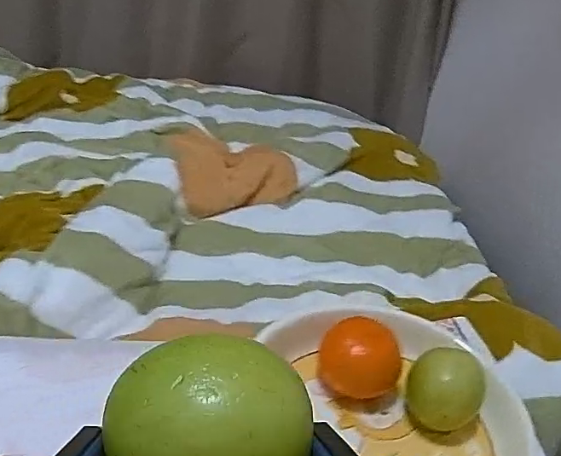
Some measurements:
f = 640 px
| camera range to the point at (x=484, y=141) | 1.254 m |
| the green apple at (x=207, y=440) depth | 0.119 m |
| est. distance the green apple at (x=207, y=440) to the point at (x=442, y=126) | 1.380 m |
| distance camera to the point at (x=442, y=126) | 1.416 m |
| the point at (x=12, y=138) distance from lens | 0.987 m |
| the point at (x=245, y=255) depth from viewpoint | 0.879 m |
